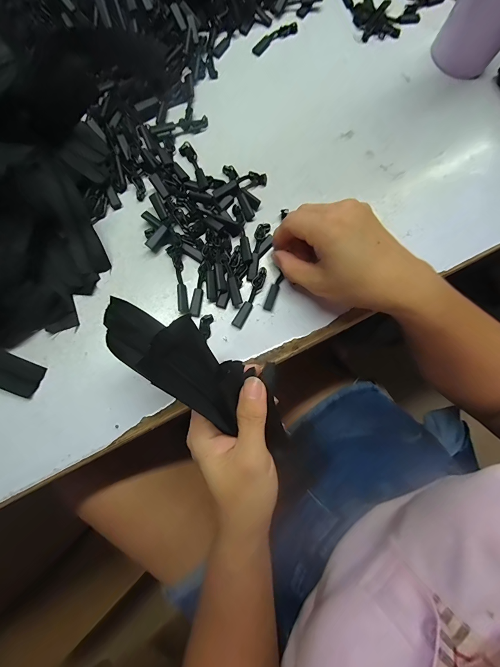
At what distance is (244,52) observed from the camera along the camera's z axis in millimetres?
314

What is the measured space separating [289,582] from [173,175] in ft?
1.29

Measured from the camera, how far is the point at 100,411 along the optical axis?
9.37 inches

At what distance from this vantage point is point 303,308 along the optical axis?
0.26m

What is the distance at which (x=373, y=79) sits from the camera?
1.039 ft

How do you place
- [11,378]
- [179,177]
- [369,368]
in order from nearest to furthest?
[11,378] → [179,177] → [369,368]

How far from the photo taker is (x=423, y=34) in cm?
33.3

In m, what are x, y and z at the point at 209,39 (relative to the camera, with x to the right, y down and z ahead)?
(-0.042, -0.307, 0.310)

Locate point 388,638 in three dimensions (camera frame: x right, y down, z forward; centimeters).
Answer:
(7.8, 17.2, 16.8)

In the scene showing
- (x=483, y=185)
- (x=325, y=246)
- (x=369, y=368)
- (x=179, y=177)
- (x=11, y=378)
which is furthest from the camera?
(x=369, y=368)

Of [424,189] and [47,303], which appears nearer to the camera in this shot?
[47,303]

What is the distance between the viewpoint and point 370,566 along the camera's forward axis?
8.04 inches

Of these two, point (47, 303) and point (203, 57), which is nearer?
point (47, 303)

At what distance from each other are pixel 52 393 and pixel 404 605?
281 millimetres

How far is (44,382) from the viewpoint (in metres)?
0.24

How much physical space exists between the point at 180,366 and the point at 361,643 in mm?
188

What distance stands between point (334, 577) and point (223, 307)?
0.734ft

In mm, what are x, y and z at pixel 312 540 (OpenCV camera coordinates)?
(61, 200, 286)

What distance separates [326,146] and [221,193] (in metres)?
0.12

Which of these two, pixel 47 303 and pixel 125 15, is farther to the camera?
pixel 125 15

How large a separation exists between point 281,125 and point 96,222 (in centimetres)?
20.5

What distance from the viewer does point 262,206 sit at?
0.915 ft

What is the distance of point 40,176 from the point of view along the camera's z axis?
242 millimetres
